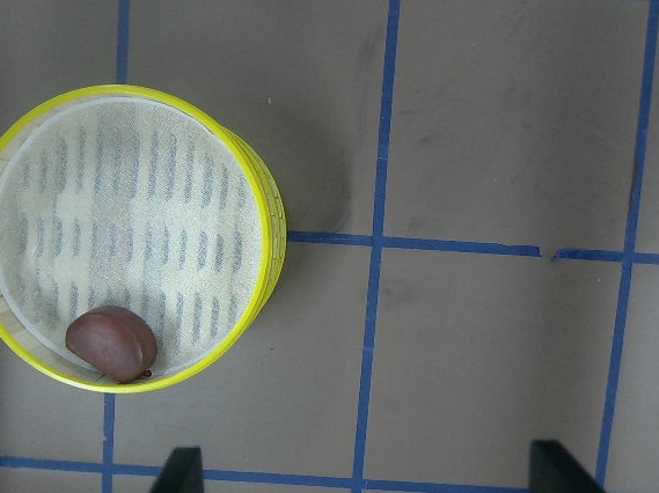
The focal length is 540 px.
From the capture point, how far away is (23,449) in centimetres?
51.4

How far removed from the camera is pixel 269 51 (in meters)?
0.48

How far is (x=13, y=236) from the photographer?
1.323 feet

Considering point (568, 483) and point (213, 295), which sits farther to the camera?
point (213, 295)

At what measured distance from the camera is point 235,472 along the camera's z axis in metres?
0.52

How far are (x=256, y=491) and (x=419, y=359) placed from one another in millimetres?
206

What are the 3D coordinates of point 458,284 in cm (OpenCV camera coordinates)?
(12.1, 3.5, 50.4)

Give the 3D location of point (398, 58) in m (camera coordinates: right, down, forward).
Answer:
(0.063, -0.170, 0.485)

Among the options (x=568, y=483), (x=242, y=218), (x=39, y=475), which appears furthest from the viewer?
(x=39, y=475)

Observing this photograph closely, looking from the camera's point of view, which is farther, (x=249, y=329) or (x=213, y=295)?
(x=249, y=329)

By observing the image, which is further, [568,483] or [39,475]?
[39,475]

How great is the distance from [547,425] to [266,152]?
374 mm

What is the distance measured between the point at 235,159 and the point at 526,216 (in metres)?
0.28

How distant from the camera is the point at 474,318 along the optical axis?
1.663ft

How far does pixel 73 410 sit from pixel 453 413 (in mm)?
366

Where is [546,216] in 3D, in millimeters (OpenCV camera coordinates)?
(201, -27, 499)

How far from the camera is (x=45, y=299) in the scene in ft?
1.36

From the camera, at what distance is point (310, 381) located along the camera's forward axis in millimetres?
510

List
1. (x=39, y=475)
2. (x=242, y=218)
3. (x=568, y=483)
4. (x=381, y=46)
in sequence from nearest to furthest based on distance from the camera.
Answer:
(x=568, y=483) → (x=242, y=218) → (x=381, y=46) → (x=39, y=475)

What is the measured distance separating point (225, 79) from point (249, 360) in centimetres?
26.2

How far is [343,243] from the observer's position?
499 millimetres

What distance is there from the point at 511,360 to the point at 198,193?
1.076 feet

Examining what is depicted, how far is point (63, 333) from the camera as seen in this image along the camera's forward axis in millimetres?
415
